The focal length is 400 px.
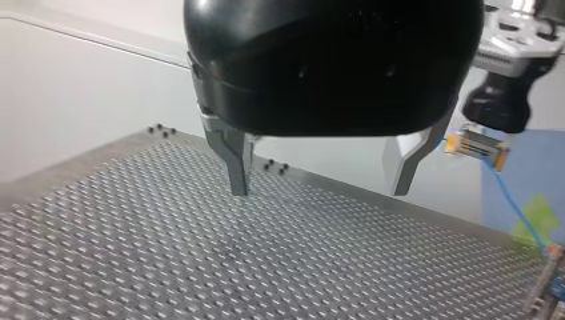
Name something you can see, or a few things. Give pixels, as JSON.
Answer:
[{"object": "held connector", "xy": [477, 144]}, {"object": "cable", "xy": [519, 212]}]

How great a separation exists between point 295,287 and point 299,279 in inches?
0.67

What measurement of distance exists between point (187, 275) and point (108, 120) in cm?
113.4

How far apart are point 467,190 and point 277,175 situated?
0.587 m

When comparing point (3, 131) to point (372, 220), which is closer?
point (372, 220)

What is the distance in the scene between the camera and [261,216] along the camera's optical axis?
585 millimetres

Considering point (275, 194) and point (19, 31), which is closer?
point (275, 194)

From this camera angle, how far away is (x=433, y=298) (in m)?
0.495

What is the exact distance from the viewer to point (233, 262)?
1.562 feet

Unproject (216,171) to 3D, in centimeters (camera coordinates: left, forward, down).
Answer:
(12.1, 69.1, -0.2)

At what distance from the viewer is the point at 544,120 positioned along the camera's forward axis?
3.715ft

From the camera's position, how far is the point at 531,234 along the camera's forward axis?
2.352 ft

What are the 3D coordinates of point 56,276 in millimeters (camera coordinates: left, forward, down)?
(224, 396, 101)

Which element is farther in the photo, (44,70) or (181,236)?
(44,70)

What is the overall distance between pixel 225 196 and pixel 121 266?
0.702ft

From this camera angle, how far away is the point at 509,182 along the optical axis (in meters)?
0.982

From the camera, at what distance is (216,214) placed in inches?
22.24

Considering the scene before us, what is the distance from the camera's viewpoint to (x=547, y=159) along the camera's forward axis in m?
1.007
